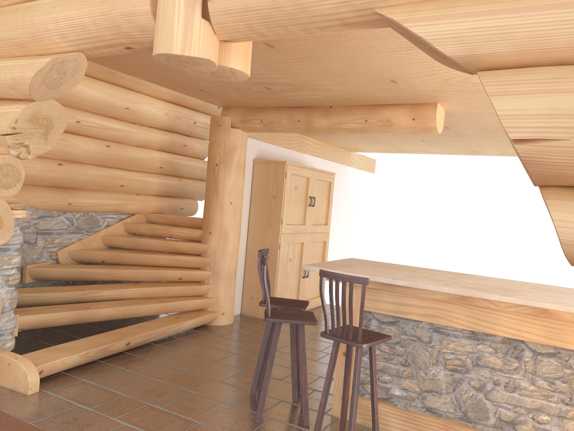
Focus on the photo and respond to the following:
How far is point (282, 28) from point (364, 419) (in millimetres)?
3117

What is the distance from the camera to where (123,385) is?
4529 millimetres

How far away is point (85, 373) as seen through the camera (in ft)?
15.5

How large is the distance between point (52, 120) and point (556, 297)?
4247 mm

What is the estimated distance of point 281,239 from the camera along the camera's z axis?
746cm

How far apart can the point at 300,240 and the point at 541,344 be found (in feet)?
15.6

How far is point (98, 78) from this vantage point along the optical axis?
6.63 m

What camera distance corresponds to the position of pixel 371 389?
372cm

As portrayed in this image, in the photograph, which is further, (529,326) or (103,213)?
(103,213)

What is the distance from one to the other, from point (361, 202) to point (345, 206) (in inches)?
39.4

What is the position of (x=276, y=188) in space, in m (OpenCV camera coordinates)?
(-0.16, -0.41, 7.48)

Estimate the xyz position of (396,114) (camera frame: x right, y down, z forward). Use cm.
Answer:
(127, -117, 575)

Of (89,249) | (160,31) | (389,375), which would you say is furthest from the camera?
(89,249)

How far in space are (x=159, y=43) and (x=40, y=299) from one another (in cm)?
373

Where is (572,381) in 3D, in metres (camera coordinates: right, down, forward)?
(1.98, 1.16, 3.46)

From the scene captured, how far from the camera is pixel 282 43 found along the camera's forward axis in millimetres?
3947

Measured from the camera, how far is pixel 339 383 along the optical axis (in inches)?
167

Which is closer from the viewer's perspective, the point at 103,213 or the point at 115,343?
the point at 115,343

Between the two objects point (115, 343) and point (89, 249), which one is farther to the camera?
point (89, 249)

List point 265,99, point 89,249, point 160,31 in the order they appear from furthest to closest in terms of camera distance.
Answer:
1. point 89,249
2. point 265,99
3. point 160,31

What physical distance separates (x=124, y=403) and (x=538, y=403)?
3221 mm

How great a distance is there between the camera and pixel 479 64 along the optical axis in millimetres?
2281

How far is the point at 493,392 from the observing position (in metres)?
3.70
